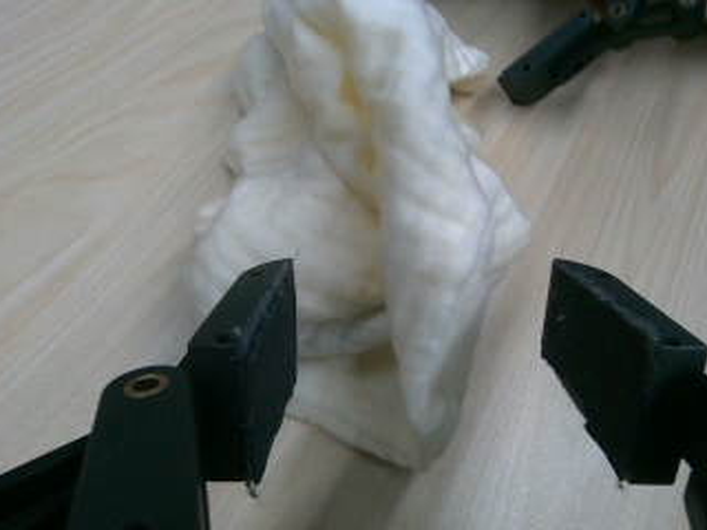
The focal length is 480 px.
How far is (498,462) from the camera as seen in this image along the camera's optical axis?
0.133 metres

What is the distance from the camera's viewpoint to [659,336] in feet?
0.219

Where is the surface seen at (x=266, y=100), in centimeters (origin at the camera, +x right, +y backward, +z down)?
(-2.9, -16.1, -5.5)

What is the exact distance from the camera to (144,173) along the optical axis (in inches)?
6.64

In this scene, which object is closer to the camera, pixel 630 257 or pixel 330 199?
pixel 330 199

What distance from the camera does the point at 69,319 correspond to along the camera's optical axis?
14.0 cm

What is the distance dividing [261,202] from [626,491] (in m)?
0.131

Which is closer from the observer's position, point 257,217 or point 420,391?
point 420,391

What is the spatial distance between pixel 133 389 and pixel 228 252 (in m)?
0.058

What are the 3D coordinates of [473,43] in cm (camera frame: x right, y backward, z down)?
(5.8, -22.9, -10.8)

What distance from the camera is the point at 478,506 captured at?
4.98 inches

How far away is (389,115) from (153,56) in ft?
0.486

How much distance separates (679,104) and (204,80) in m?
0.220

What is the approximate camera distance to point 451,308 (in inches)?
3.60

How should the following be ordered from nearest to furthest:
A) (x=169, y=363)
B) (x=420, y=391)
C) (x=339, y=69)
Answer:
(x=420, y=391) → (x=339, y=69) → (x=169, y=363)

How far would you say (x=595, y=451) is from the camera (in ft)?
0.449

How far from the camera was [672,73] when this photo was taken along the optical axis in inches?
9.26

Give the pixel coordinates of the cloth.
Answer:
(376, 199)
